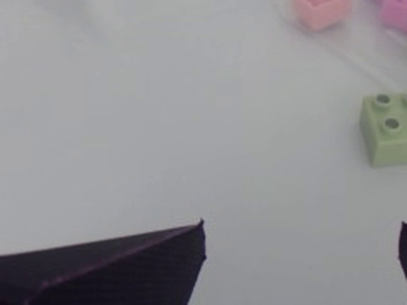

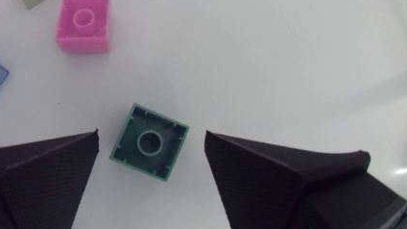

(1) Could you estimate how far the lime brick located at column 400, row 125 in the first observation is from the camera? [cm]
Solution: 15.1 cm.
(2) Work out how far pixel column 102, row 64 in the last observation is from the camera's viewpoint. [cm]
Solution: About 12.3 cm.
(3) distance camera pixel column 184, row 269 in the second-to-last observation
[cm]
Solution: Estimated at 9.8 cm.
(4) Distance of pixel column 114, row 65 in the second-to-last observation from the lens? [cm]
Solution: Pixel column 114, row 65 in the second-to-last observation sits about 26.0 cm away.
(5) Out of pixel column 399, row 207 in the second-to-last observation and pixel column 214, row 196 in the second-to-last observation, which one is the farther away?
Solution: Pixel column 214, row 196 in the second-to-last observation is further.
